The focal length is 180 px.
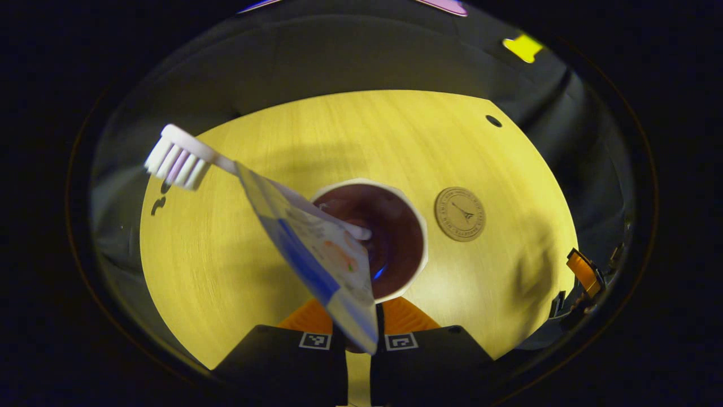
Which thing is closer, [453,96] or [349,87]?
[349,87]

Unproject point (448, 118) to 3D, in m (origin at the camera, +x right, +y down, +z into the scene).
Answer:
(0.195, -0.223, 0.322)

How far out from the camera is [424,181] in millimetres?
256

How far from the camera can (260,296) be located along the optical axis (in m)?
0.18

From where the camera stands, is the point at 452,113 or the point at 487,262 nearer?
the point at 487,262

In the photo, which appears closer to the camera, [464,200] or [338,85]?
[464,200]

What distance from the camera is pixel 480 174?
0.27 m

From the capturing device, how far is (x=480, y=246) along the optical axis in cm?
22.2

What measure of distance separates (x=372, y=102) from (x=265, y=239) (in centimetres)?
35.1

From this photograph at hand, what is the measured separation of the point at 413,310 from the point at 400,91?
0.47m

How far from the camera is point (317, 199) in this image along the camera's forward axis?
0.323 feet

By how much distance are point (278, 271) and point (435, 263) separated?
0.20 metres

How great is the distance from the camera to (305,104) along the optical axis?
0.31 m

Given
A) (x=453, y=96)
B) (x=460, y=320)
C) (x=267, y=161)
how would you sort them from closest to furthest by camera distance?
(x=460, y=320)
(x=267, y=161)
(x=453, y=96)

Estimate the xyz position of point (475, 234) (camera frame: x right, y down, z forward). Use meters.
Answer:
(0.172, 0.045, 0.228)

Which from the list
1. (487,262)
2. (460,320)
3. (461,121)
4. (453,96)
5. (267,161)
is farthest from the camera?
(453,96)

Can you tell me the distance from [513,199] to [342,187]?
1.127ft

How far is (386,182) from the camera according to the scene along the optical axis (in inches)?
9.89

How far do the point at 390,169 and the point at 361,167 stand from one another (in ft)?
0.14

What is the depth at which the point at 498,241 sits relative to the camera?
0.23m

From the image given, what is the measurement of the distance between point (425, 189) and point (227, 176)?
0.32 m

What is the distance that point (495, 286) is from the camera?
7.79 inches

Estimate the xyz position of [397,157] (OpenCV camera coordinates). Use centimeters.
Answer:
(5.9, -8.9, 26.9)
